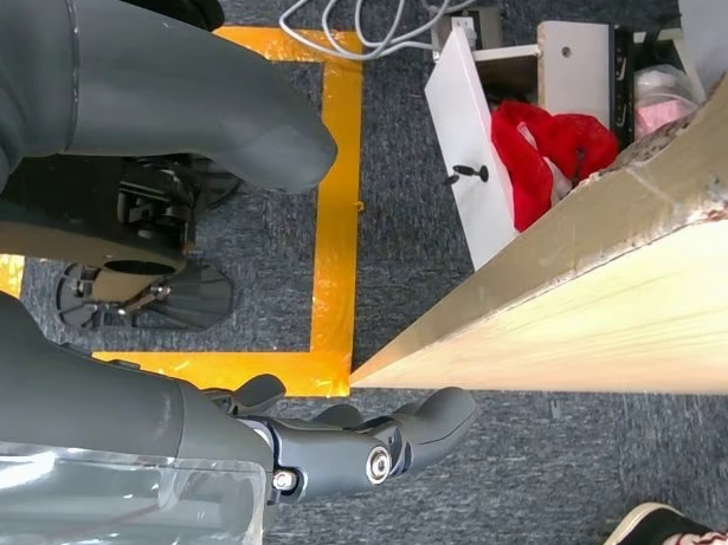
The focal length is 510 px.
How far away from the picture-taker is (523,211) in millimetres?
719

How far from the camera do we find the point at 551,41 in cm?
79.9

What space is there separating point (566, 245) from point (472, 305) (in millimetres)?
66

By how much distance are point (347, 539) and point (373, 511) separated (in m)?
0.056

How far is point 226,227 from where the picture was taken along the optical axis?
33.48 inches

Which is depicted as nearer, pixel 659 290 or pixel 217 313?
pixel 659 290

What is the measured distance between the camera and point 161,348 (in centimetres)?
79.3

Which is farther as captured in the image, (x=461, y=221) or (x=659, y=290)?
(x=461, y=221)

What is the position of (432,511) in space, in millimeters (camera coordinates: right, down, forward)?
(104, 366, 775)

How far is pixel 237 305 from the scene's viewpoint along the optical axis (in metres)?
0.820

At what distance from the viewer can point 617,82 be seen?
817 millimetres

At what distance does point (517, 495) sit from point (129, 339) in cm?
65.6

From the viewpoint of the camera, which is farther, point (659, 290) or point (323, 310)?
point (323, 310)

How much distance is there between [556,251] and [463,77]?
74.7 centimetres

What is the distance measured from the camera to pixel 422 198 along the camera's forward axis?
0.899 metres

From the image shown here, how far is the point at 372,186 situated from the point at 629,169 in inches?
32.44

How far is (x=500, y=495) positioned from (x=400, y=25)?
85.1 cm

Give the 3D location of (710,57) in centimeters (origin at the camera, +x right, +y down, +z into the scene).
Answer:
(62.8, -39.1, 95.9)

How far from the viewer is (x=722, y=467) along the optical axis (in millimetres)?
833

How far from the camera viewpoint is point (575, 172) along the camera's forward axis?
29.77 inches

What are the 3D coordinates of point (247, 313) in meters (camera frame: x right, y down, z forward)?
(-0.189, 0.068, 0.819)
